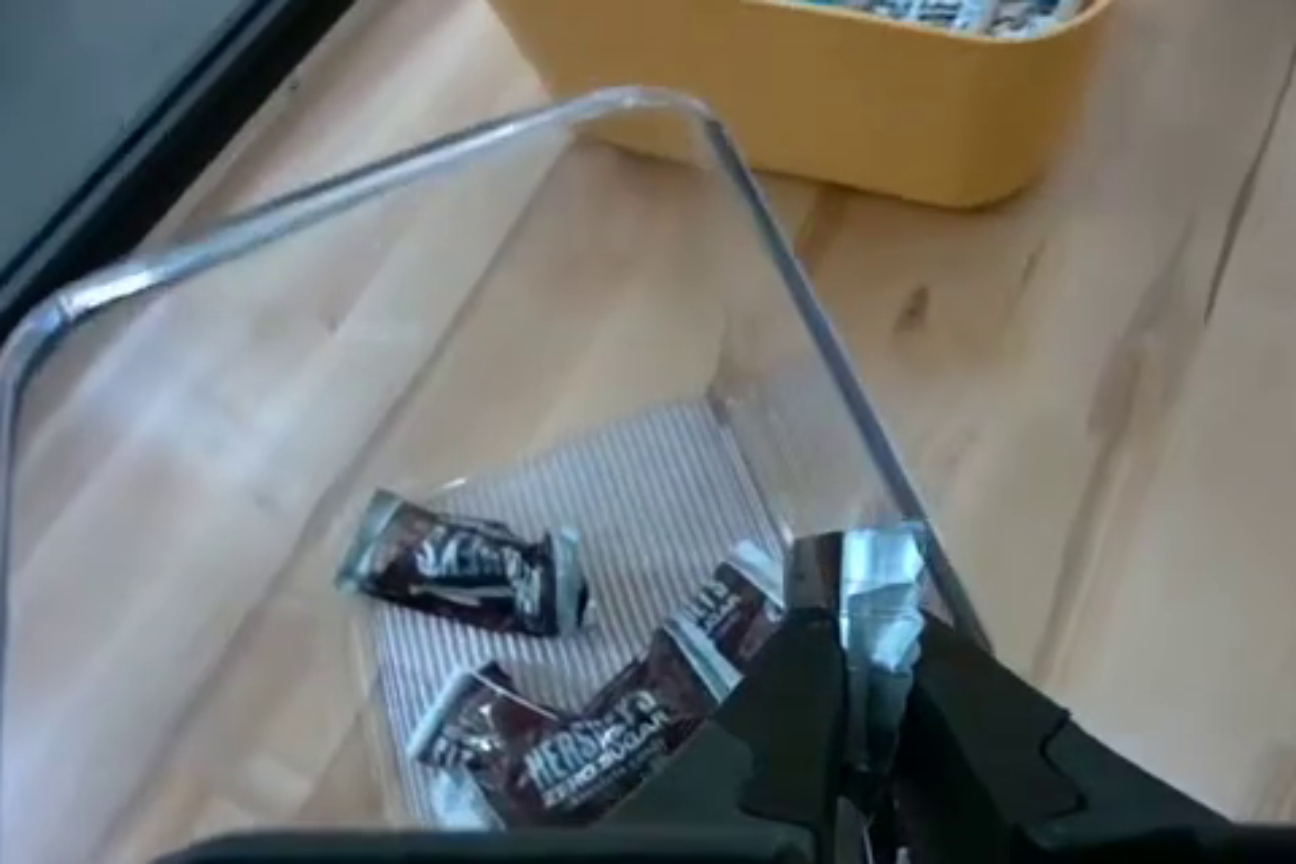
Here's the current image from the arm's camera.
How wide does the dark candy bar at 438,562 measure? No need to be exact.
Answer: 0.03 metres
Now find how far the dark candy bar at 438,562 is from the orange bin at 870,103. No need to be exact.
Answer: 0.18 metres
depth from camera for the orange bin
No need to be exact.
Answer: 0.25 metres
